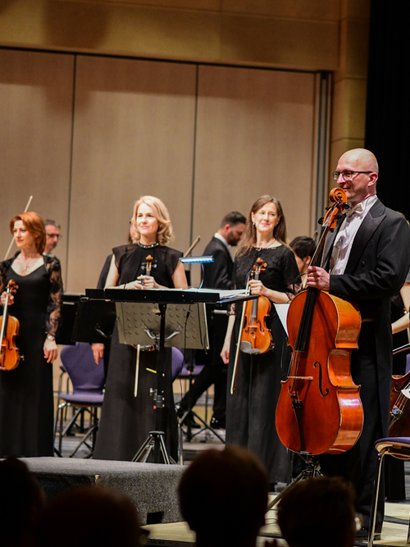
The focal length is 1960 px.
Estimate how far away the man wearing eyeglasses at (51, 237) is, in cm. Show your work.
Edge pixels: (52, 219), (51, 255)
Real span ≈ 30.8 cm
Span in pixels = sqrt((52 - 51)^2 + (255 - 219)^2) = 36 px
Depth = focal length * real span / span in pixels = 1960 * 30.8 / 36 = 1676.9 cm
